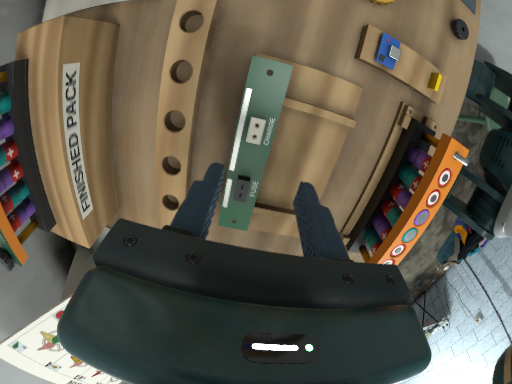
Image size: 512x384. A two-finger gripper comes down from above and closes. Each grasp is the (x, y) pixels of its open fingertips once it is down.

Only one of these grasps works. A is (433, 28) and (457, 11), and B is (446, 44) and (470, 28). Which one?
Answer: B

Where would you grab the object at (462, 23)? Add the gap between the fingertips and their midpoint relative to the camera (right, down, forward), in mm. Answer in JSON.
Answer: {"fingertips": [[451, 10], [461, 48]], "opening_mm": 48, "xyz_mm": [232, -188, 108]}

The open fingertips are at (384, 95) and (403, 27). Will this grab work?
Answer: Yes

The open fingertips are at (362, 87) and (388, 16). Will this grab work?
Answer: Yes

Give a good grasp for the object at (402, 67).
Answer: [[398, 92], [412, 42]]

